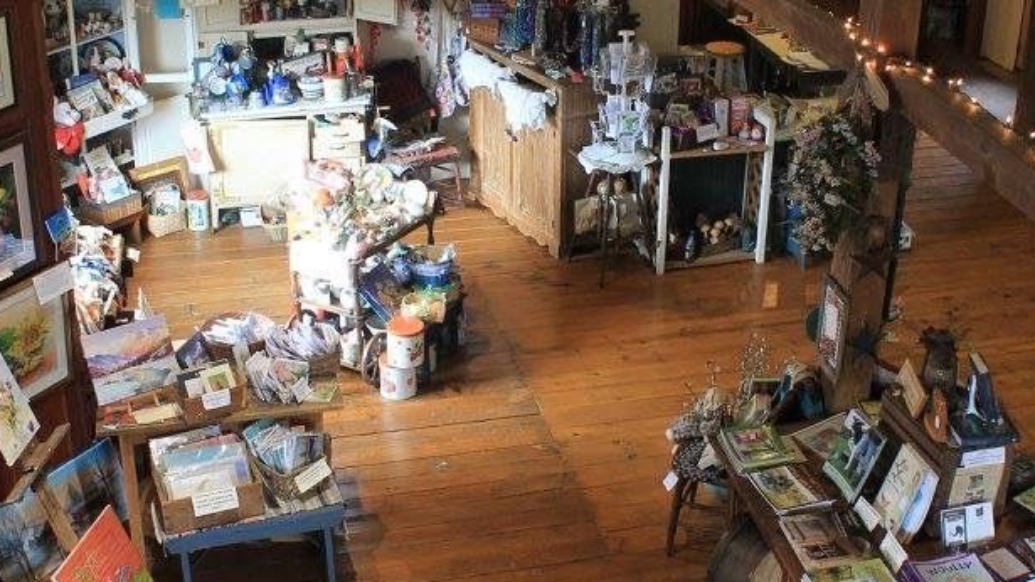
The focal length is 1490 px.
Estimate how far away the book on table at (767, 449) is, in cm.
655.5
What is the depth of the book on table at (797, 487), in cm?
625.8
